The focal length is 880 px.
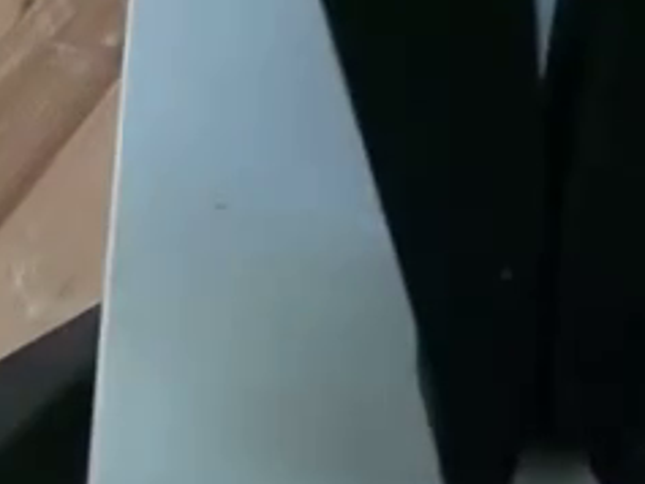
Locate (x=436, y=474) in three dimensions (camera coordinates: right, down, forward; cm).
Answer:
(0.9, 1.8, 7.1)

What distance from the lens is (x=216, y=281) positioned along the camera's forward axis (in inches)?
3.02

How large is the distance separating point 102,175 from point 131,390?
0.175 ft

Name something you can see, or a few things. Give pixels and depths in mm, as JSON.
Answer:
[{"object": "white slotted strip", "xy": [265, 232], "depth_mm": 78}]

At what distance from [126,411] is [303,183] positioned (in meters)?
0.025

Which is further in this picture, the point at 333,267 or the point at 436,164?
the point at 333,267

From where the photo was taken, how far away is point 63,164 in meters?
0.121

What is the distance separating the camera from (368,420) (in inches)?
2.85

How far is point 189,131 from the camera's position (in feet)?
0.269

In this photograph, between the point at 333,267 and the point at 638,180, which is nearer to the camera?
the point at 638,180

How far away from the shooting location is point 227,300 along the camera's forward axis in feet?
0.249

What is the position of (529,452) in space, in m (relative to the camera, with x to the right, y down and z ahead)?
(0.017, 0.017, 0.072)

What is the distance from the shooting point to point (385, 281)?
0.076m

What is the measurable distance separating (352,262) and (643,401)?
0.026 meters

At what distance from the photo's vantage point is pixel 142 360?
0.074m

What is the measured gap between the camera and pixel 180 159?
8.1 cm
